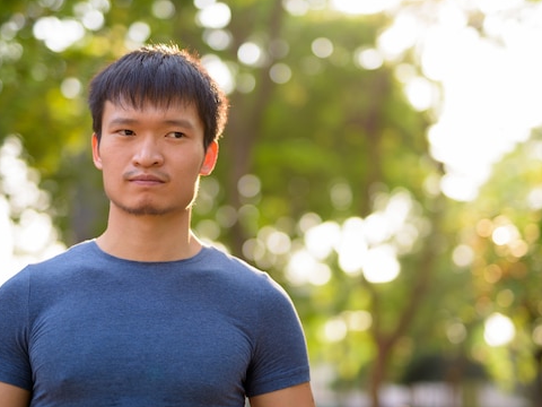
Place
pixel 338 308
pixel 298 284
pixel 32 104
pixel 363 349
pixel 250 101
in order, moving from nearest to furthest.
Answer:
pixel 32 104, pixel 250 101, pixel 298 284, pixel 338 308, pixel 363 349

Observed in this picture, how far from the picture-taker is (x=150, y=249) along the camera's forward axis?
8.28 feet

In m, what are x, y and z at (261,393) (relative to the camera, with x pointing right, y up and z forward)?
(-0.02, -0.47, 2.53)

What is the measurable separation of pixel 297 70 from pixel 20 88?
12.2 meters

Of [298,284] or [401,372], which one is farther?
[401,372]

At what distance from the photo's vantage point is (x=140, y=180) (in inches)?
97.1

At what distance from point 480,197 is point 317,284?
11562 millimetres

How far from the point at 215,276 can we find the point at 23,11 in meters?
11.9

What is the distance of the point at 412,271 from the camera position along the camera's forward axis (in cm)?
3833

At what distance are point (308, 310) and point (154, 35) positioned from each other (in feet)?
58.0

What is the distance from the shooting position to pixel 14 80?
14.2 m

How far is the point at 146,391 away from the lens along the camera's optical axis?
2330 millimetres

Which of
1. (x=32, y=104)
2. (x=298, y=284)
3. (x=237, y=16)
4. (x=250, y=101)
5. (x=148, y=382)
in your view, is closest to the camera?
(x=148, y=382)

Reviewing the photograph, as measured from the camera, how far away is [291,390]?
2.54 metres

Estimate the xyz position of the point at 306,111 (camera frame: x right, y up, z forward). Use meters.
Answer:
(0.92, 2.39, 26.54)

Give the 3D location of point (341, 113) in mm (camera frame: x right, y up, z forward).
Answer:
(1812, 2305, 26245)

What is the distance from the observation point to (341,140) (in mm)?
26756

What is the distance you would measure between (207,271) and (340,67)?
931 inches

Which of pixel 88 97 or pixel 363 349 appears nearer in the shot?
pixel 88 97

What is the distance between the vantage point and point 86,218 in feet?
69.3

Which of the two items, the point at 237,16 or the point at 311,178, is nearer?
the point at 237,16

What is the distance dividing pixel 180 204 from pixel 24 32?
11869 mm

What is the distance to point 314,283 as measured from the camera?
40.2 metres
